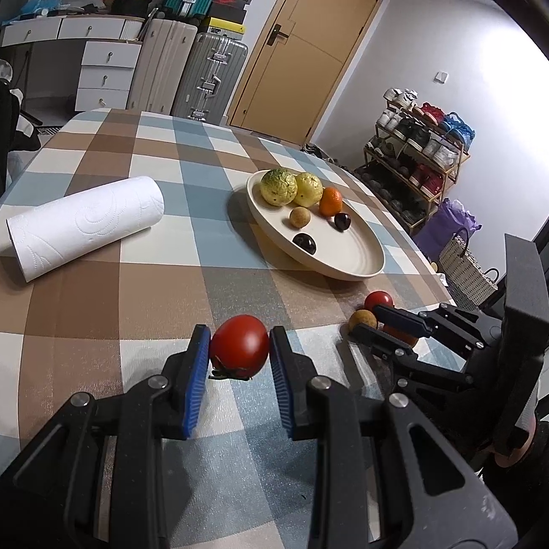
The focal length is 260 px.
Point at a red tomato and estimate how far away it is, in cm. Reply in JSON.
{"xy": [240, 351], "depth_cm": 10.7}
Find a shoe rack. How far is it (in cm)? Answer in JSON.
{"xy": [415, 139], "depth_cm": 117.5}
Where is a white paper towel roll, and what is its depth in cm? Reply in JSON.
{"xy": [86, 226], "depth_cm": 14.9}
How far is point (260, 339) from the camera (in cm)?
11.3
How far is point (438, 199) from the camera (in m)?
1.212
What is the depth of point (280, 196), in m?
0.291
